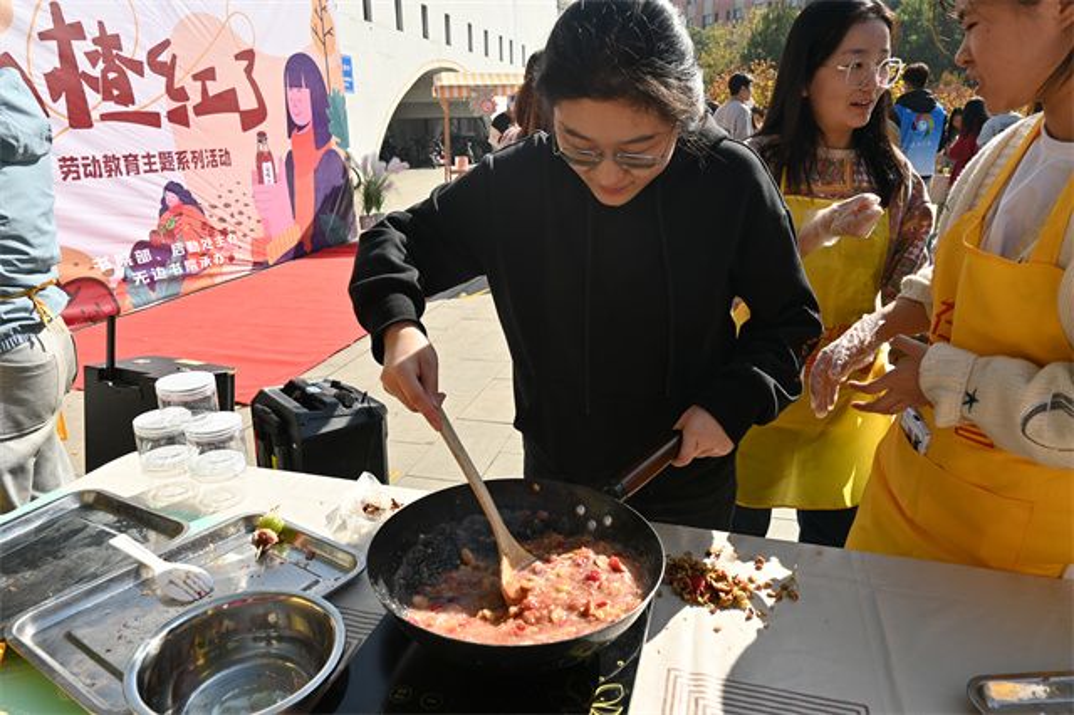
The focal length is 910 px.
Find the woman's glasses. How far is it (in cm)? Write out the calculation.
Pixel: (618, 158)
Opposite edges: (552, 151), (663, 160)
Span in pixels = sqrt((663 - 552)^2 + (160 - 151)^2) = 111 px
Actual span ≈ 12.7 cm
Distance from the camera = focal length * actual span / span in pixels = 910 * 12.7 / 111 = 104.1 cm
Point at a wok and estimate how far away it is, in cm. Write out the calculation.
Pixel: (521, 507)
Opposite edges: (370, 581), (651, 527)
Span in pixels = sqrt((651 - 370)^2 + (581 - 527)^2) = 286 px
Actual span ≈ 33.0 cm
Distance from the camera = focal length * actual span / span in pixels = 910 * 33.0 / 286 = 105.0 cm
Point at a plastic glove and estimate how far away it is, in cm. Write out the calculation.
Pixel: (843, 361)
Opposite edges: (813, 410), (876, 314)
Span in pixels = sqrt((876 - 813)^2 + (410 - 314)^2) = 115 px
Actual span ≈ 15.5 cm
Distance from the camera = focal length * actual span / span in pixels = 910 * 15.5 / 115 = 122.7 cm
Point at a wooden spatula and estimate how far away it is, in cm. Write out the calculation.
Pixel: (494, 517)
Opposite edges: (442, 408), (524, 596)
Span in pixels = sqrt((524 - 442)^2 + (596 - 408)^2) = 205 px
Actual span ≈ 22.9 cm
Distance from the camera = focal length * actual span / span in pixels = 910 * 22.9 / 205 = 101.7 cm
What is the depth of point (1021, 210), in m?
1.08
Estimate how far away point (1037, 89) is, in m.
1.00
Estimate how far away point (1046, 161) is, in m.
1.07
